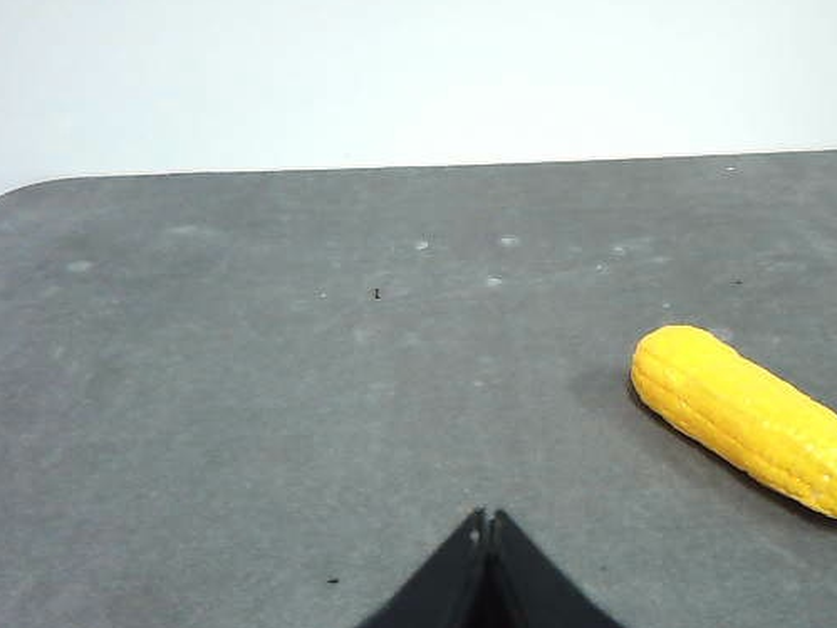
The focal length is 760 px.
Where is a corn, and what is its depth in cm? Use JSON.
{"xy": [760, 423], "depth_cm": 30.9}
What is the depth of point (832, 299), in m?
0.474
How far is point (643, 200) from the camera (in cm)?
63.7
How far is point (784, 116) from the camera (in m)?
0.734
